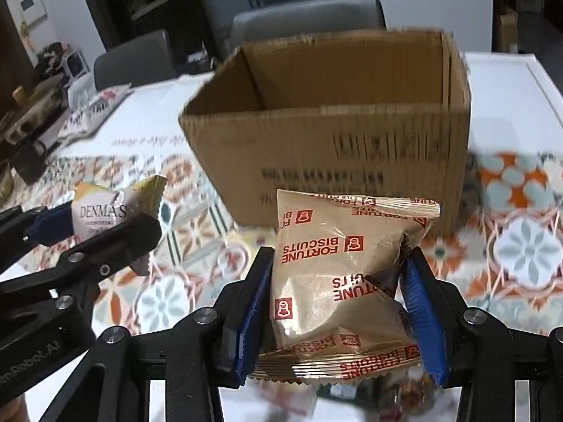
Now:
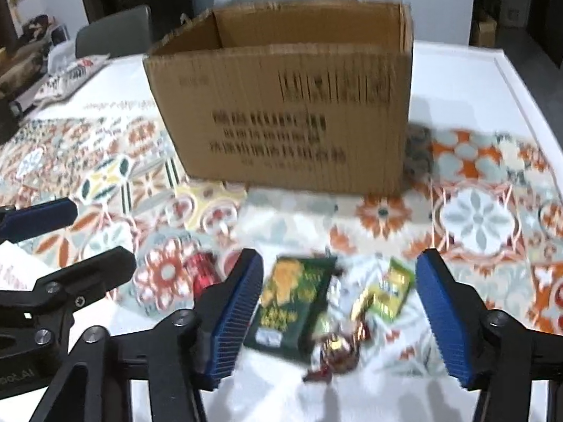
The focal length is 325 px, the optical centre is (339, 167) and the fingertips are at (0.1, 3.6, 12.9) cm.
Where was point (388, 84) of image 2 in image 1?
[448, 140]
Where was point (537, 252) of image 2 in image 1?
out of view
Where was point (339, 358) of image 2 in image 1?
[411, 402]
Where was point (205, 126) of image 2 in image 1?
[254, 182]
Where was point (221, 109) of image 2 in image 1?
[271, 167]
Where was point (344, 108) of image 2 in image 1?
[403, 165]
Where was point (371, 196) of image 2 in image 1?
[427, 236]
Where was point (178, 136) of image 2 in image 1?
[224, 190]
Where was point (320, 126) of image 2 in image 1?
[378, 181]
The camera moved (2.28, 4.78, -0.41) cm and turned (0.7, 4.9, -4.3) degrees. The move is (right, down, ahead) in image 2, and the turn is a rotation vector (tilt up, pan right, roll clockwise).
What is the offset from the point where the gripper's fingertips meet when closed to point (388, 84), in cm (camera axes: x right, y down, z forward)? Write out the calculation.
Same point in image 1: (448, 140)
Lens distortion: small
With the camera's turn undone = (448, 140) rotated by (-0.7, -4.9, 4.3) degrees = (419, 152)
Disparity in y = 152 − 84 = 68 px
Pixels from centre = 152 − 167 = -15 px
Depth = (focal length × move down − pixels from centre × move ahead) ÷ disparity = (325 × 4.78 − (-15) × (-0.41)) ÷ 68 = (1553.5 − 6.15) ÷ 68 = 1547.35 ÷ 68 = 22.8 cm
Right of the camera ≈ 3.5 cm
Down from the camera ≈ -6.1 cm
Offset = (right, down, depth) − fingertips = (3.5, -6.1, 22.8) − (0.1, 3.6, 12.9) = (3.4, -9.7, 9.9) cm
Between the fingers? no
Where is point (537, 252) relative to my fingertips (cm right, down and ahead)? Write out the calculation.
Same point in image 1: out of view, so can't triangulate
Depth ≈ 25.0 cm
Right of the camera ≈ 18.2 cm
Down from the camera ≈ 7.8 cm
Offset = (right, down, depth) − fingertips = (18.2, 7.8, 25.0) − (0.1, 3.6, 12.9) = (18.1, 4.2, 12.1) cm
Between the fingers? no
